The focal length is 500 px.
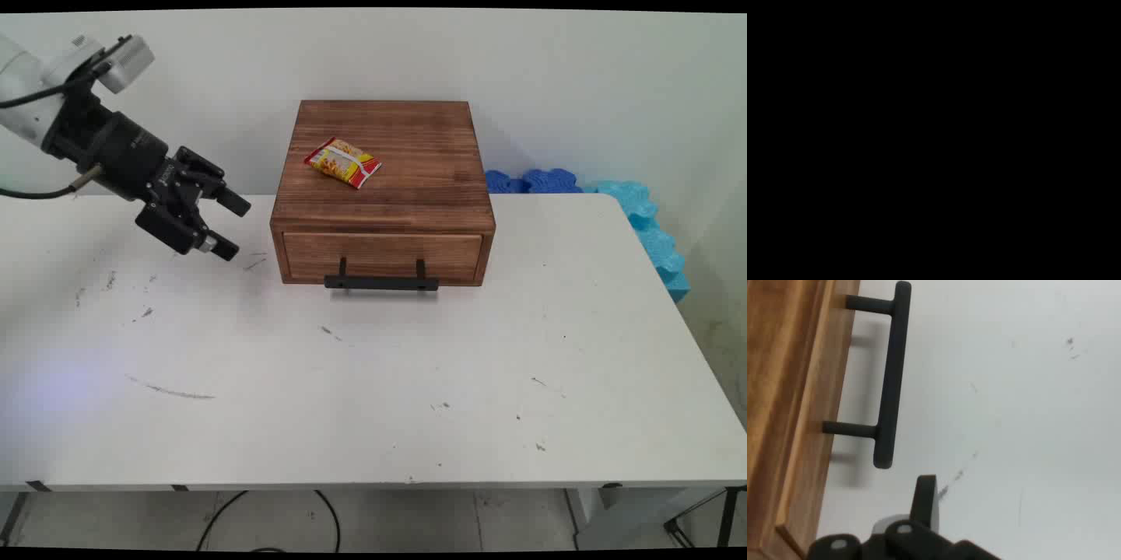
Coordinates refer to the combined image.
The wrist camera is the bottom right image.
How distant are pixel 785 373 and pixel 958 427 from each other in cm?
18.4

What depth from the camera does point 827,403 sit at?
0.40 metres

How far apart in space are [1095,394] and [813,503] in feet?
0.94

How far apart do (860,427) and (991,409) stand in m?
0.14

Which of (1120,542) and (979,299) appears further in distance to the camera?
(979,299)

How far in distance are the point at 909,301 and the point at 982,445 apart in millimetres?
145

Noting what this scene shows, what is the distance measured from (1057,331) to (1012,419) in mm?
122

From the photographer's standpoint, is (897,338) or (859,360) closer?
(897,338)

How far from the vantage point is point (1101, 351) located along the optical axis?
0.52 meters

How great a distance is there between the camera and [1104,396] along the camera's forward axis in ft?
1.61

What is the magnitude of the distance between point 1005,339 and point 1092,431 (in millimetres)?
129

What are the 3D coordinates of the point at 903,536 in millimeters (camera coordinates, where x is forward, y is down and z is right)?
(133, 31, -8)

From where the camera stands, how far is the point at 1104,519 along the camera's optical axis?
1.407 ft

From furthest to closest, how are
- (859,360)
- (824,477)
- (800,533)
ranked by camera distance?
(859,360) > (824,477) > (800,533)

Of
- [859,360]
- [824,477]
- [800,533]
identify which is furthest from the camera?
[859,360]

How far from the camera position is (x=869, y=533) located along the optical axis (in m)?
0.41

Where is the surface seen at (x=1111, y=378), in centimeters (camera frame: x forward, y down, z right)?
(50.1, -4.2, 17.9)

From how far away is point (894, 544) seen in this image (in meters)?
0.13

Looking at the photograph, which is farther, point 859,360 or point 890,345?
point 859,360

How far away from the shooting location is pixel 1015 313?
53.3 centimetres

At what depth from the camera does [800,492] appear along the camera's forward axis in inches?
12.58

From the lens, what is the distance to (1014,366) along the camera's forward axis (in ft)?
1.64

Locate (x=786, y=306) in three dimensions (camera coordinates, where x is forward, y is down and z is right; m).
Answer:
(0.350, -0.077, -0.100)
